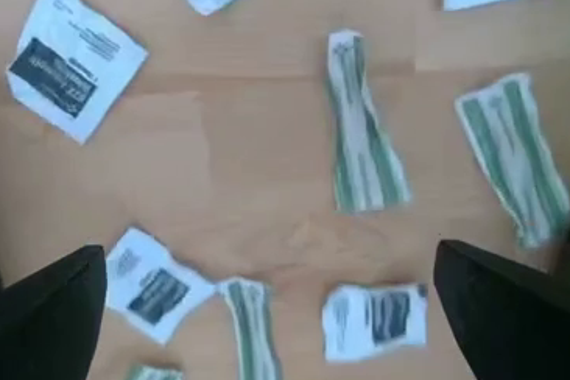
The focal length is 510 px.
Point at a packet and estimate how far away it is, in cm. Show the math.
Position in the image: (75, 63)
Opposite edges: (33, 110), (102, 14)
Size in pixels = √((102 − 33)² + (110 − 14)²) = 118 px
Physical size ≈ 5.4 cm
Depth = focal length × physical size ÷ size in pixels = 510 × 5.4 ÷ 118 = 23.3 cm
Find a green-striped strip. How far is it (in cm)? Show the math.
Position in the image: (360, 142)
Opposite edges: (362, 38), (373, 209)
Size in pixels = √((373 − 362)² + (209 − 38)²) = 171 px
Physical size ≈ 8.0 cm
Depth = focal length × physical size ÷ size in pixels = 510 × 8.0 ÷ 171 = 23.9 cm
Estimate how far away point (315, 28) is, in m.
0.210
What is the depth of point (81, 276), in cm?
9.1
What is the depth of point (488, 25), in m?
0.206
